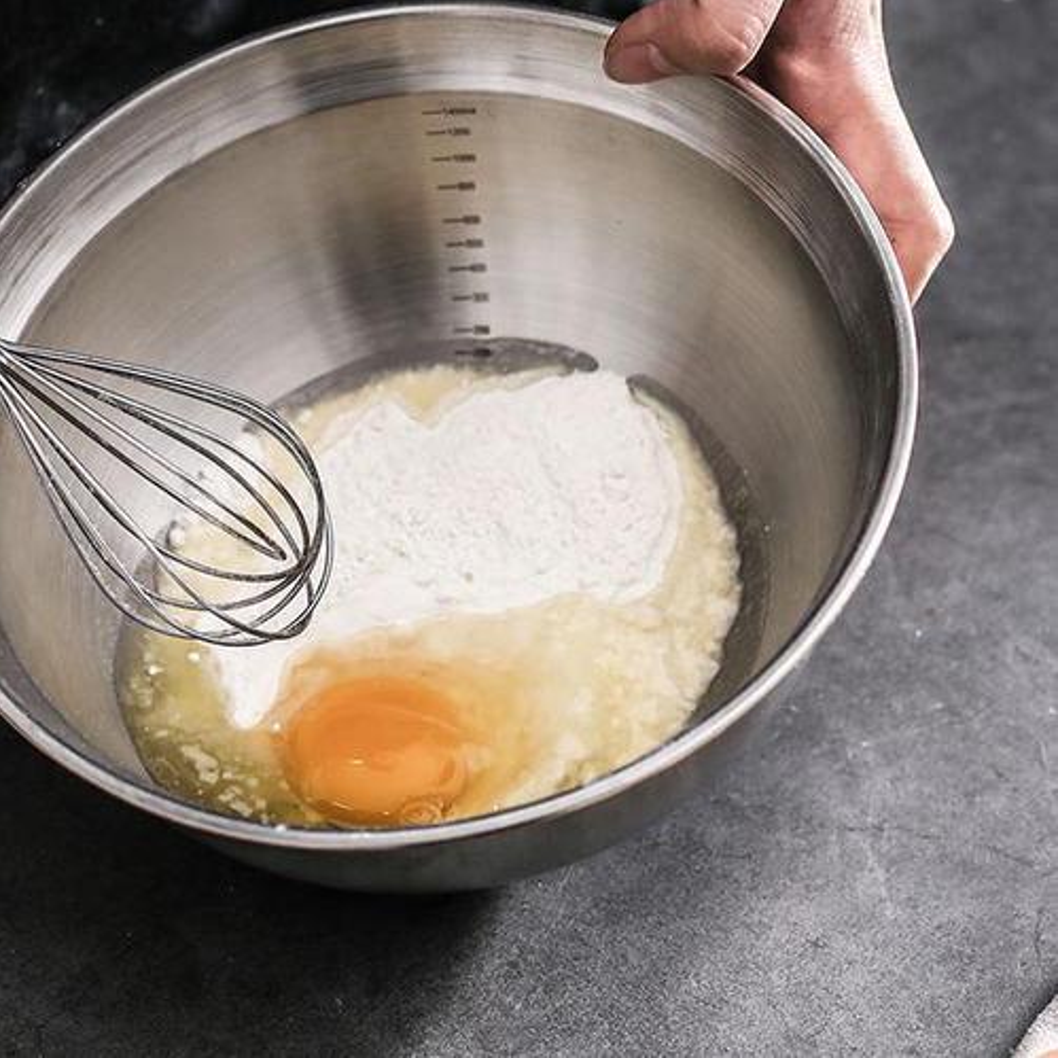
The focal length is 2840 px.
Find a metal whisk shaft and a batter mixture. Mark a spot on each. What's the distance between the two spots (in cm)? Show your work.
Metal whisk shaft: at (160, 463), depth ≈ 67.7 cm
Batter mixture: at (461, 609), depth ≈ 69.1 cm
Difference in the image plane ≈ 8.1 cm
Depth difference = 69.1 − 67.7 = 1.4 cm
Distance = √(difference in the image plane² + depth difference²) = √(8.1² + 1.4²) = 8.2 cm
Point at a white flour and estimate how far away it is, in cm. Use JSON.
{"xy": [478, 512], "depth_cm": 70.7}
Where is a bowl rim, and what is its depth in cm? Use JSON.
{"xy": [509, 815], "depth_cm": 56.4}
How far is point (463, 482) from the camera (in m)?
0.714
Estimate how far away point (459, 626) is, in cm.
68.9
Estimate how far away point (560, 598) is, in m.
0.689
